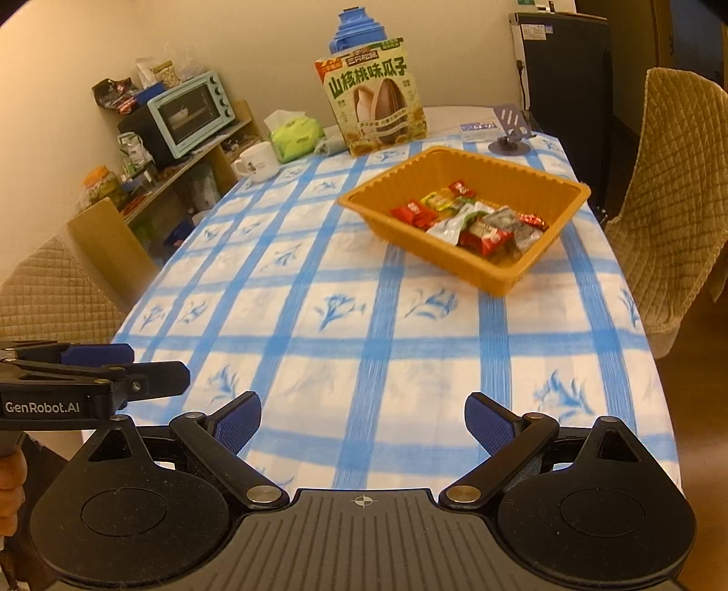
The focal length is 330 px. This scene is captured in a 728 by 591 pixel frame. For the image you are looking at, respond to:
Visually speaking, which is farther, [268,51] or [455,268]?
[268,51]

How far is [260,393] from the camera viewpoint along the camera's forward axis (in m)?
0.349

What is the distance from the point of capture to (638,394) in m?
0.230

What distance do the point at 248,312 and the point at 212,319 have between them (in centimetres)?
6.3

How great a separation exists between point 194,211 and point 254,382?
1.432 meters

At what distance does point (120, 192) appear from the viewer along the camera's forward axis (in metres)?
1.026

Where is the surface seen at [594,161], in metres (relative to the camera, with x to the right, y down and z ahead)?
(0.783, -0.520, 0.876)

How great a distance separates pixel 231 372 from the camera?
0.381 m

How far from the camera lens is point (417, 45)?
100.9 cm

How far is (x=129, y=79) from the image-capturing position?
3.381 ft

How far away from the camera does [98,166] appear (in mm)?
1009

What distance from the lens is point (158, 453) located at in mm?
76

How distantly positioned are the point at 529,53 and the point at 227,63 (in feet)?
4.250

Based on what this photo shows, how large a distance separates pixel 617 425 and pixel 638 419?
0.235m

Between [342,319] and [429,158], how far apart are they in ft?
1.008

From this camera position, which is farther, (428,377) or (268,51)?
(268,51)

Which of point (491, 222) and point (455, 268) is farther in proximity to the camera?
point (491, 222)

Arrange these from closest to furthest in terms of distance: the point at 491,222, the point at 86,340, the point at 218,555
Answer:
the point at 218,555 < the point at 491,222 < the point at 86,340

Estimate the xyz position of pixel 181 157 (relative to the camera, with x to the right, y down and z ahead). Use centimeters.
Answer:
(-75.4, -65.4, 115.9)

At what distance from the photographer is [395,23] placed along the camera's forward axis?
0.955 metres

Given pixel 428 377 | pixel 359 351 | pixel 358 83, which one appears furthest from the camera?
pixel 358 83

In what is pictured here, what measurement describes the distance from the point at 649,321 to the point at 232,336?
864 millimetres

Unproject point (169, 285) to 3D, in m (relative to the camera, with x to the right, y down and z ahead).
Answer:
(-0.365, -0.055, 0.571)
